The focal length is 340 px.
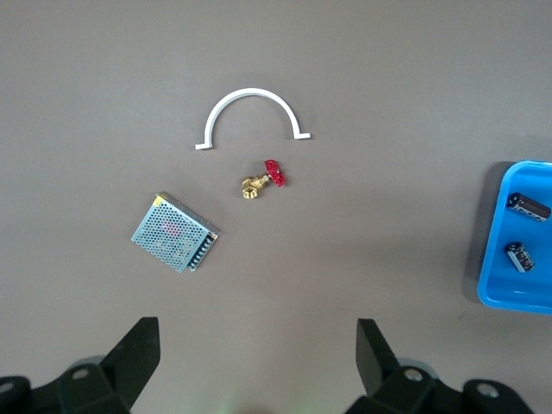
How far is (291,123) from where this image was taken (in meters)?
0.588

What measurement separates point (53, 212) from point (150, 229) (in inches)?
8.14

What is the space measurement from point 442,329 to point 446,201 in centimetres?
24.9

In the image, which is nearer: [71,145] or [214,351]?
[71,145]

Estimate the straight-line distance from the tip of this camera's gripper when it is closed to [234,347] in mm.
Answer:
553

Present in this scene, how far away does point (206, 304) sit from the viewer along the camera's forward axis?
65.6 centimetres

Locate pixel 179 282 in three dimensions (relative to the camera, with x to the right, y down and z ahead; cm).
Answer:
(-19.3, 14.0, 65.1)

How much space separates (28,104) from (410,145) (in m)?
0.691

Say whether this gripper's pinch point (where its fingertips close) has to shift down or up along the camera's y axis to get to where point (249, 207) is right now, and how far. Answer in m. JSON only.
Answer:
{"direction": "up", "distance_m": 0.068}

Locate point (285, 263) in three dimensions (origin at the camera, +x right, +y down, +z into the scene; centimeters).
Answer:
(1.2, 10.0, 63.3)

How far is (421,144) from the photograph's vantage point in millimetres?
583

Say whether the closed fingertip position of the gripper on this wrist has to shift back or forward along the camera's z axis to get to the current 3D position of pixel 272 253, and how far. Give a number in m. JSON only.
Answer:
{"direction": "forward", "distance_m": 0.467}

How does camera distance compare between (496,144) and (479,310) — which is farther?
(479,310)

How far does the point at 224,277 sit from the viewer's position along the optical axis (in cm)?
64.4

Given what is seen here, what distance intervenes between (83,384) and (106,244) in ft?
2.001

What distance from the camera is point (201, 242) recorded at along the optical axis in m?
0.608

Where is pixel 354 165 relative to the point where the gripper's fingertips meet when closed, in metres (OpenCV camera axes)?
(0.144, -0.143, 0.431)

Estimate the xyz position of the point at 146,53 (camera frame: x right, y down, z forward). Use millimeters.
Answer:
(-232, -274, 579)

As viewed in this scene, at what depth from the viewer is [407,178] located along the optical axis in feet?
1.949

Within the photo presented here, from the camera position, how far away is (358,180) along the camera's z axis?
59.9 cm

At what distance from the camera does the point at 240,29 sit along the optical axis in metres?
0.564

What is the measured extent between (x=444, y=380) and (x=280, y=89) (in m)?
0.643

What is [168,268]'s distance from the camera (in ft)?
2.122

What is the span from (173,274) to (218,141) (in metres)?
0.270

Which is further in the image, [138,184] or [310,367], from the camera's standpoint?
[310,367]
